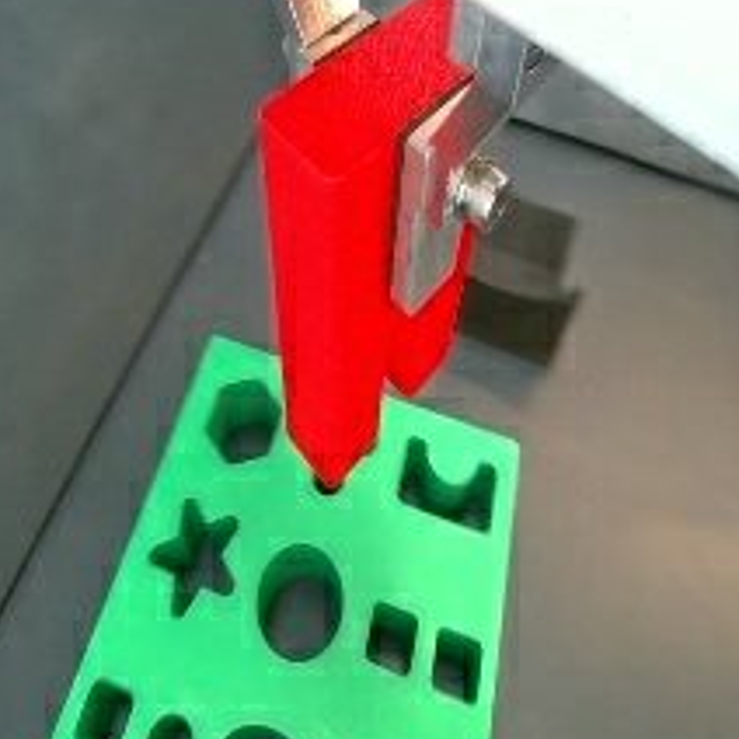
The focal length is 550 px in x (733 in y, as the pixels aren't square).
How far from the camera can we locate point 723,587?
15.63 inches

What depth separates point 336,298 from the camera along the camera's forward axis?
134 millimetres

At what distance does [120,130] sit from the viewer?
0.45m

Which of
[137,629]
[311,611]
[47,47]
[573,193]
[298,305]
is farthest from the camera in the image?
[573,193]

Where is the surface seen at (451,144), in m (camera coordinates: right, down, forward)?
(0.017, -0.036, 0.115)

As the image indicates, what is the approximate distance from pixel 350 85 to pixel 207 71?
1.491ft

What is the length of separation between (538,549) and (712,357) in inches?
8.51

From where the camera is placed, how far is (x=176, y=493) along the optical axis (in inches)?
13.83

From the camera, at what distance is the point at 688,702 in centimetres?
36.4

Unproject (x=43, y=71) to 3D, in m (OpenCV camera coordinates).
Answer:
(-0.252, -0.173, 0.401)

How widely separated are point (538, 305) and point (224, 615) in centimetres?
27.8

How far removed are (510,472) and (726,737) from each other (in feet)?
0.58

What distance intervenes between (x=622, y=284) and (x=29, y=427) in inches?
19.74

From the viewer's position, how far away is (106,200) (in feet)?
1.42

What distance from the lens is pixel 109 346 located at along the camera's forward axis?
43.0 cm

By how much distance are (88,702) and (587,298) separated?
17.62 inches

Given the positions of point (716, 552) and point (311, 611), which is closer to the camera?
point (311, 611)

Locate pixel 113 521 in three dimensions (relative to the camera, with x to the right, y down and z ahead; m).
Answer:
(-0.187, 0.083, 0.391)

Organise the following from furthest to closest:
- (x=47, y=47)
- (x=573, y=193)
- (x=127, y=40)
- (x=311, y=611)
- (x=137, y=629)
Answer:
(x=573, y=193), (x=127, y=40), (x=47, y=47), (x=311, y=611), (x=137, y=629)

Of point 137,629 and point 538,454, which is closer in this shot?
point 137,629

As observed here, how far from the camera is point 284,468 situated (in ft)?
1.19

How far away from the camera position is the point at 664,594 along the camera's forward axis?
392 mm

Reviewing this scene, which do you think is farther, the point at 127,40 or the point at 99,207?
the point at 127,40
